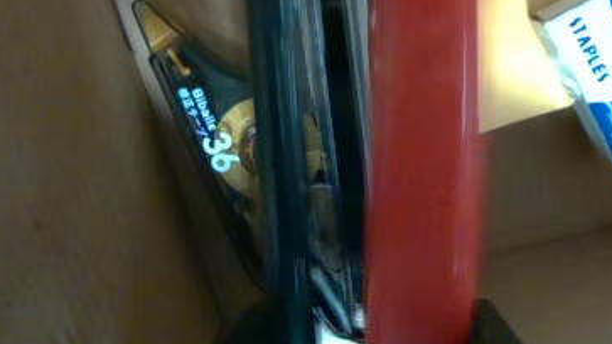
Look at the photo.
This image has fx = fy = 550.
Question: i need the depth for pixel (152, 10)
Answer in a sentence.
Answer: I'd say 147 millimeters.

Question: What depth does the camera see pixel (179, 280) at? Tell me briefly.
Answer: 153 millimeters, roughly.

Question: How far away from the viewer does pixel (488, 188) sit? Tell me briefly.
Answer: Estimated at 162 millimeters.

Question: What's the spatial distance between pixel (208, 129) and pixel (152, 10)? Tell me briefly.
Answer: Somewhere around 34 millimeters.

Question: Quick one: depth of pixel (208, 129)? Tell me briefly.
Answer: Depth: 148 millimeters.

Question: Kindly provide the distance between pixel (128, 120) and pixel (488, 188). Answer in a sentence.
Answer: The distance is about 103 millimeters.

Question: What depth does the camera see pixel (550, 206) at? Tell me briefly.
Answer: Maybe 163 millimeters.

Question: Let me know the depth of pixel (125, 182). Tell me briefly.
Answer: Roughly 136 millimeters from the viewpoint.

